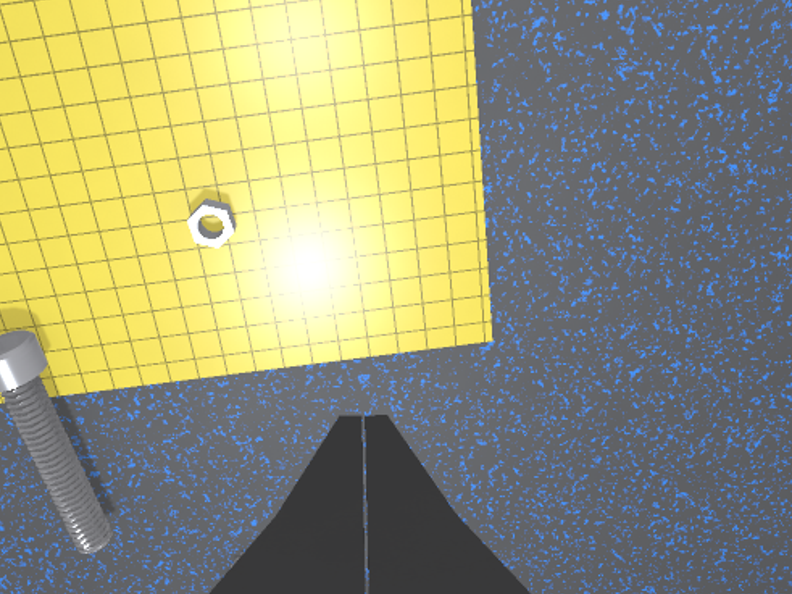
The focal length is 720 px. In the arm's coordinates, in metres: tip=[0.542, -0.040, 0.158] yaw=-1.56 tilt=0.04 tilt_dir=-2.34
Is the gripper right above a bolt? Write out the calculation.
Bolt: pixel (42, 431)
Going straight down, the gripper lands at: (348, 201)
Offset right in the image ≈ -0.157 m
Offset up in the image ≈ -0.109 m
Image right, in the arm's axes = (cos(yaw), sin(yaw)) = (cos(-1.56), sin(-1.56)) = (0.011, -1.000)
Image up, in the arm's axes = (-sin(yaw), cos(yaw)) = (1.000, 0.011)
Move = offset right · image right + offset up · image up = -0.157 · (0.011, -1.000) + (-0.109) · (1.000, 0.011) = (-0.111, 0.156) m
New position = tip + move = (0.542, -0.040) + (-0.111, 0.156) = (0.431, 0.116) m
Distance to move = √((-0.111)² + 0.156²) = 0.191 m
Lined up (within 0.02 m)? 0.191 ≥ 0.02, so no
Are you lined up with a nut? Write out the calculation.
Nut: pixel (202, 231)
Going straight down, the gripper lands at: (348, 201)
Offset right in the image ≈ -0.070 m
Offset up in the image ≈ -0.011 m
Image right, in the arm's axes = (cos(yaw), sin(yaw)) = (cos(-1.56), sin(-1.56)) = (0.011, -1.000)
Image up, in the arm's axes = (-sin(yaw), cos(yaw)) = (1.000, 0.011)
Move = offset right · image right + offset up · image up = -0.070 · (0.011, -1.000) + (-0.011) · (1.000, 0.011) = (-0.012, 0.070) m
New position = tip + move = (0.542, -0.040) + (-0.012, 0.070) = (0.530, 0.030) m
Distance to move = √((-0.012)² + 0.070²) = 0.071 m
Lined up (within 0.02 m)? 0.071 ≥ 0.02, so no
